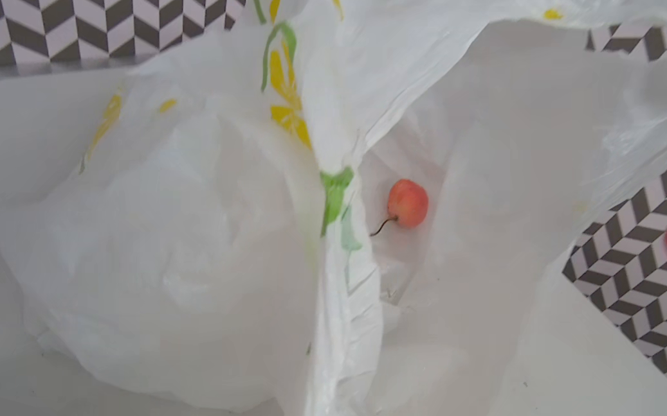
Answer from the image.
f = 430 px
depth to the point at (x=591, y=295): 521 millimetres
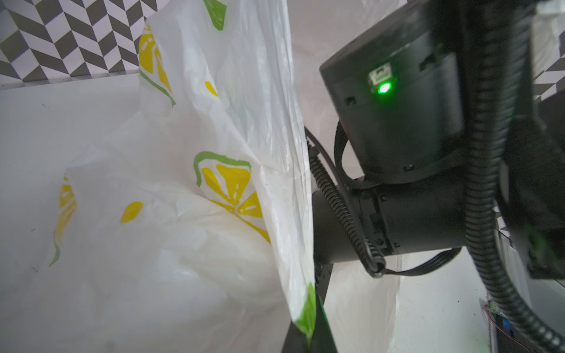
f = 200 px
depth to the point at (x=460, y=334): 283 millimetres
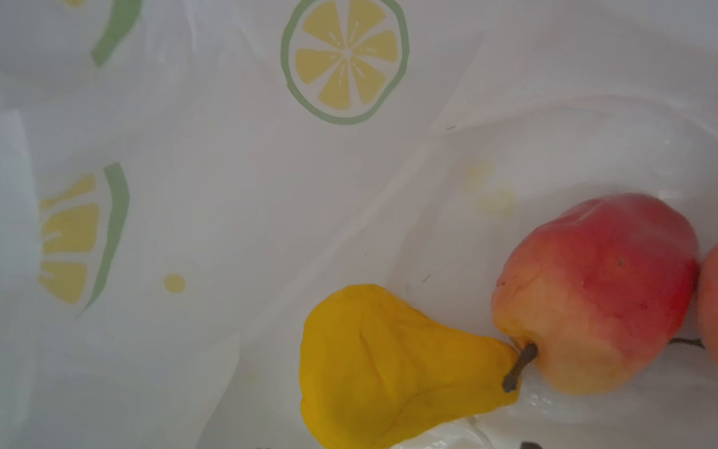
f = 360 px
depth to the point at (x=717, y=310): 114 millimetres
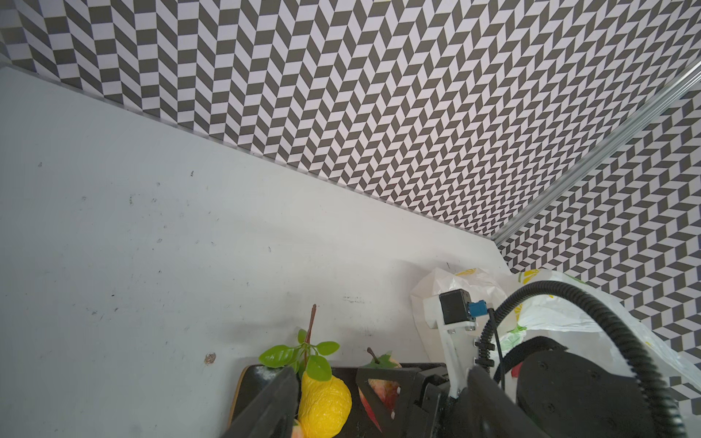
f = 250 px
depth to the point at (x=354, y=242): 509 millimetres
